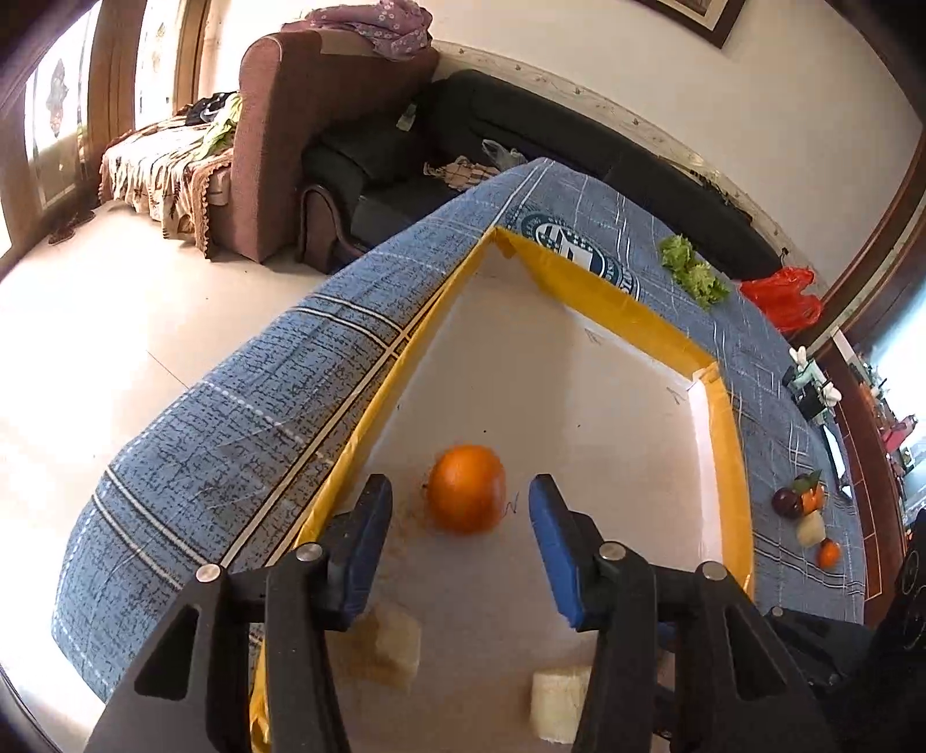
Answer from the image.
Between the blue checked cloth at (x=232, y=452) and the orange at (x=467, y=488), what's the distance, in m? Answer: Roughly 0.099 m.
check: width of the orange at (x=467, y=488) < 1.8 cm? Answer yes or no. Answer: No.
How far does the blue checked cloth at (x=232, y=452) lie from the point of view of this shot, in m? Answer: Roughly 0.125 m.
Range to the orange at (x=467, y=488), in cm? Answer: Roughly 13.0 cm.
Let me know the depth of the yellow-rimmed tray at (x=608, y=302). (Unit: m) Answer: Roughly 0.261 m.
